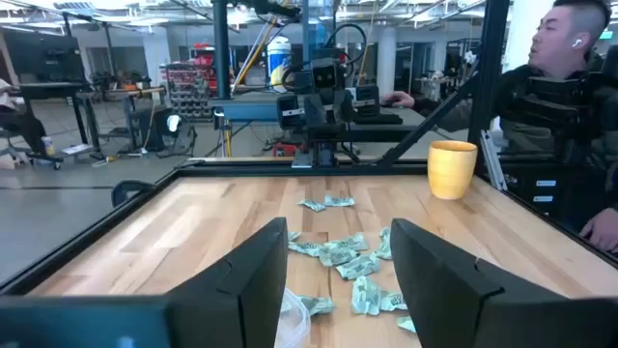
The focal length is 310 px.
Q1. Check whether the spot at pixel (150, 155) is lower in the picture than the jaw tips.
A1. no

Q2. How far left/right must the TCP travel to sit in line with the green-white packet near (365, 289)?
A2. right 1.6 inches

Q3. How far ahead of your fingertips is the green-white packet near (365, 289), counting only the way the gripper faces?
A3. 6.0 inches

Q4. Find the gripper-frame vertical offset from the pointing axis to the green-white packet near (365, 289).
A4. down 5.9 inches

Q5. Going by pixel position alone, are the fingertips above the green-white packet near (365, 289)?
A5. yes

